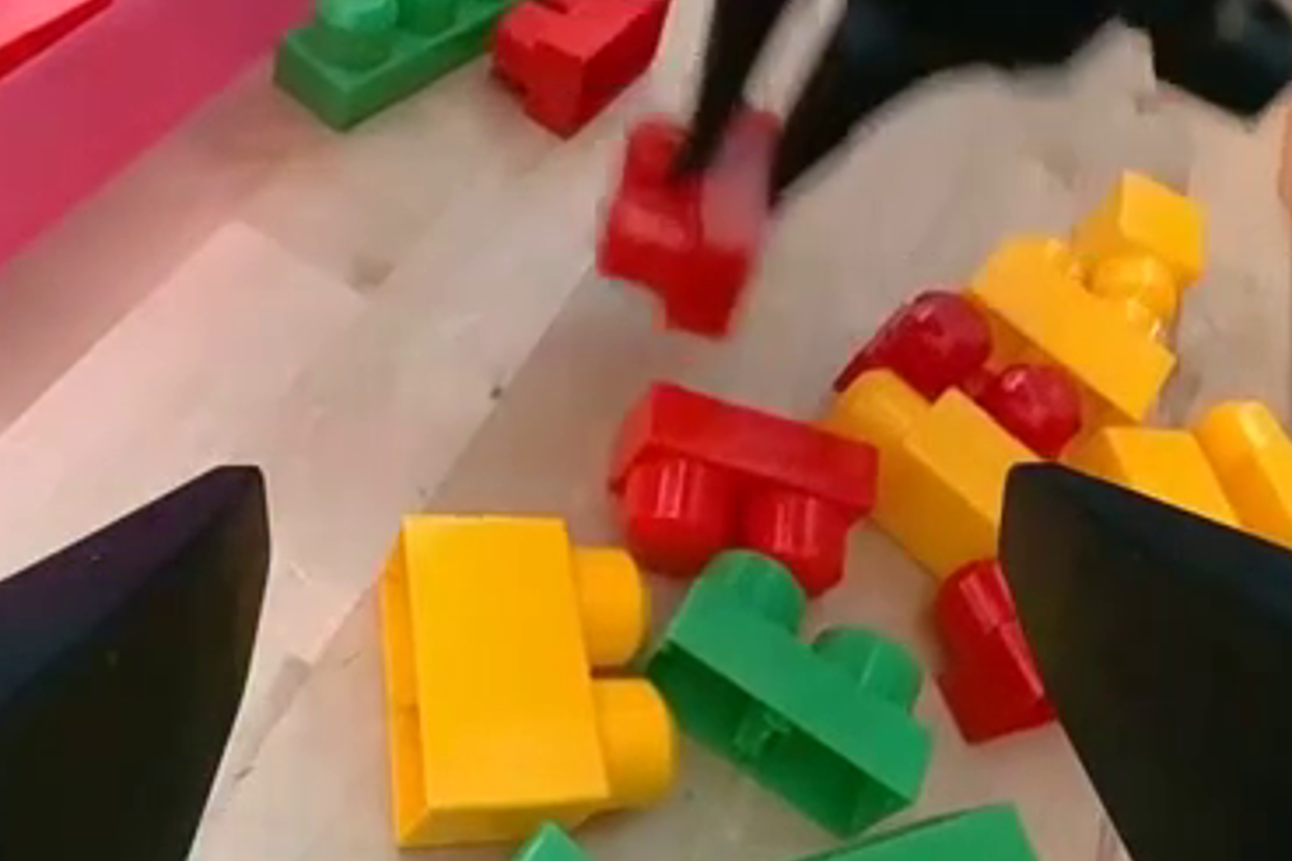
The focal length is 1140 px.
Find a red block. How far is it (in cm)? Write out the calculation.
Location: (733, 477)
Edge pixels: (610, 462), (849, 531)
Size in pixels = sqrt((849 - 610)^2 + (531 - 462)^2) = 249 px
Physical size: about 6.3 cm
Depth = focal length * physical size / size in pixels = 1140 * 6.3 / 249 = 28.8 cm
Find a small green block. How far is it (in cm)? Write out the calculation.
Location: (786, 705)
Edge pixels: (676, 611), (923, 778)
Size in pixels = sqrt((923 - 676)^2 + (778 - 611)^2) = 298 px
Physical size: about 6.5 cm
Depth = focal length * physical size / size in pixels = 1140 * 6.5 / 298 = 24.9 cm
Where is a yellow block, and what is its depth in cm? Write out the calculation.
Location: (530, 743)
Edge pixels: (517, 521), (536, 828)
Size in pixels = sqrt((536 - 517)^2 + (828 - 521)^2) = 308 px
Physical size: about 6.5 cm
Depth = focal length * physical size / size in pixels = 1140 * 6.5 / 308 = 24.1 cm
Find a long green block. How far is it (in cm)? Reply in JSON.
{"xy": [397, 26], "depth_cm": 36.9}
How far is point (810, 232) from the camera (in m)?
0.39
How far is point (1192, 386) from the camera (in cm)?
39.9
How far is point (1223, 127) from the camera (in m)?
0.51
